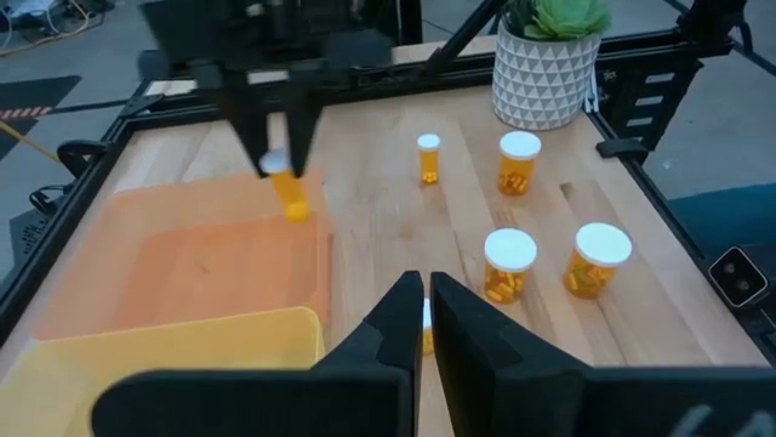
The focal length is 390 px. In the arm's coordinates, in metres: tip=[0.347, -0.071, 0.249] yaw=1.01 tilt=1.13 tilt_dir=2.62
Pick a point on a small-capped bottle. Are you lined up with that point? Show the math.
Small-capped bottle: pixel (273, 163)
Where the gripper would land if lowered straight down: below the image
Gap right in the image ≈ -0.106 m
Gap up in the image ≈ 0.175 m
Image right, in the arm's axes = (cos(yaw), sin(yaw)) = (cos(1.01), sin(1.01)) = (0.532, 0.847)
Image up, in the arm's axes = (-sin(yaw), cos(yaw)) = (-0.847, 0.532)
Move = gap right × image right + gap up × image up = -0.106 × (0.532, 0.847) + 0.175 × (-0.847, 0.532) = (-0.205, 0.003) m
Target = tip + move = (0.347, -0.071) + (-0.205, 0.003) = (0.142, -0.068) m
Length of the move = √((-0.205)² + 0.003²) = 0.205 m
Lined up (within 0.02 m)? 0.205 ≥ 0.02, so no
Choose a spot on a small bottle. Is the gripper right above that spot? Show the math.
Small bottle: pixel (511, 244)
Where the gripper would land if lowered straight down: below the image
Gap right in the image ≈ 0.081 m
Gap up in the image ≈ 0.166 m
Image right, in the arm's axes = (cos(yaw), sin(yaw)) = (cos(1.01), sin(1.01)) = (0.532, 0.847)
Image up, in the arm's axes = (-sin(yaw), cos(yaw)) = (-0.847, 0.532)
Move = gap right × image right + gap up × image up = 0.081 × (0.532, 0.847) + 0.166 × (-0.847, 0.532) = (-0.098, 0.157) m
Target = tip + move = (0.347, -0.071) + (-0.098, 0.157) = (0.249, 0.086) m
Length of the move = √((-0.098)² + 0.157²) = 0.185 m
Lined up (within 0.02 m)? 0.185 ≥ 0.02, so no
